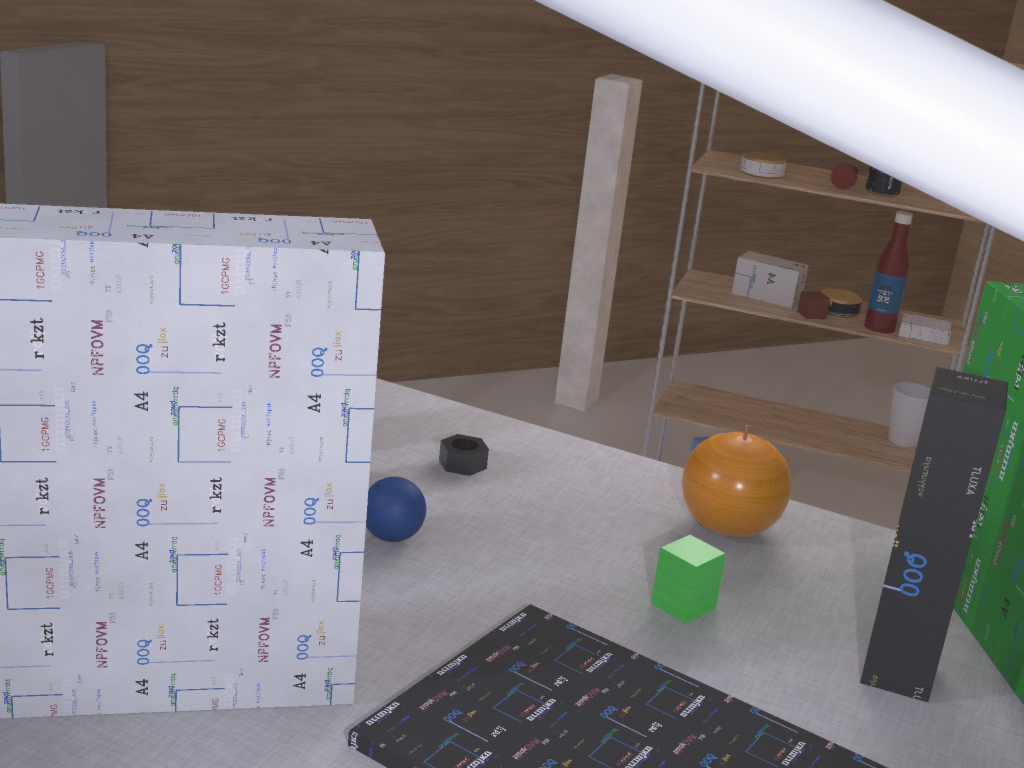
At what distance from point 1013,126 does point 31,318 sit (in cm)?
42.6

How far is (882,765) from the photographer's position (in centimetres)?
70.7

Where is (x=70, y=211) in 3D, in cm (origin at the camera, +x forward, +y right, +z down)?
(63.4, -20.8, -8.1)

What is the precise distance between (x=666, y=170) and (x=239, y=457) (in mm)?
3052

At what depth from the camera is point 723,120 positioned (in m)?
3.614

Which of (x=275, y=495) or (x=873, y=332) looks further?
(x=873, y=332)

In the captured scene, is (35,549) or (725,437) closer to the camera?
(35,549)

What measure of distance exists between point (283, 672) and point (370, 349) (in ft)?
0.610

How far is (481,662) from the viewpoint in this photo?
756mm

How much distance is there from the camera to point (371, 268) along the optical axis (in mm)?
628

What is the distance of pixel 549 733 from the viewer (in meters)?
0.702

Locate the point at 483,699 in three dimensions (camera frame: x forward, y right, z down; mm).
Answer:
(724, -15, 170)

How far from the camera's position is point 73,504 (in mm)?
643

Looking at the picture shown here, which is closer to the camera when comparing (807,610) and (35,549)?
(35,549)

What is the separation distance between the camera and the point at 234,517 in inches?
26.13

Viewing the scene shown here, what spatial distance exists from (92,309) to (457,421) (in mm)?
497

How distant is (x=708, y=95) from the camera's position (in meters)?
3.561

